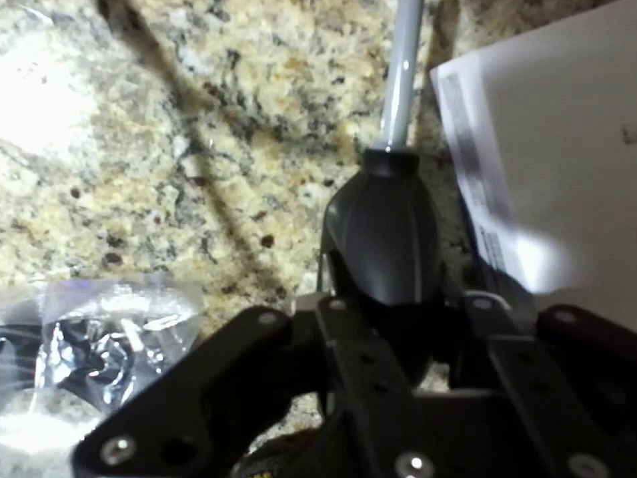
nearer the camera? the spot at pixel (595, 227) or the speckled granite counter near (241, 119)
1) the spot at pixel (595, 227)
2) the speckled granite counter near (241, 119)
-> 1) the spot at pixel (595, 227)
checking depth order, the white box near (574, 171) or the spot at pixel (133, 69) nearer the camera?
1) the white box near (574, 171)
2) the spot at pixel (133, 69)
-> 1) the white box near (574, 171)
If you measured from the camera, would the spot at pixel (156, 53) or the ribbed rubber bulb near (390, 231) be closer?
1) the ribbed rubber bulb near (390, 231)
2) the spot at pixel (156, 53)
-> 1) the ribbed rubber bulb near (390, 231)
